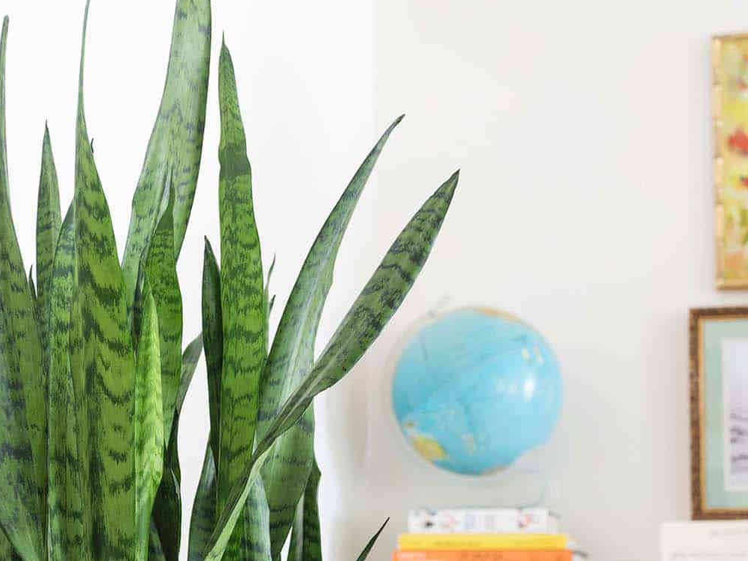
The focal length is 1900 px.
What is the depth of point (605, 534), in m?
3.206
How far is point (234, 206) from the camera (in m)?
1.855
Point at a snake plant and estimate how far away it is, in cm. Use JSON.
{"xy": [89, 524], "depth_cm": 174.6}
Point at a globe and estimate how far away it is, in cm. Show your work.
Location: (476, 391)
Edges: (393, 406), (560, 373)
Apparent size = sqrt((560 - 393)^2 + (406 - 373)^2) = 170 px
True size ≈ 27.5 cm
Distance = focal length * true size / apparent size = 1900 * 27.5 / 170 = 307.4 cm
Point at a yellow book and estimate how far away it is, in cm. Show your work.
Location: (482, 540)
Edges: (398, 540), (573, 541)
Apparent size = sqrt((573 - 398)^2 + (541 - 540)^2) = 175 px
True size ≈ 28.3 cm
Distance = focal length * true size / apparent size = 1900 * 28.3 / 175 = 307.3 cm
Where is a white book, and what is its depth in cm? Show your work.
Location: (484, 520)
Edges: (409, 519), (560, 521)
Apparent size = sqrt((560 - 409)^2 + (521 - 519)^2) = 151 px
True size ≈ 24.5 cm
Distance = focal length * true size / apparent size = 1900 * 24.5 / 151 = 308.3 cm
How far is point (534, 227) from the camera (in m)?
3.311
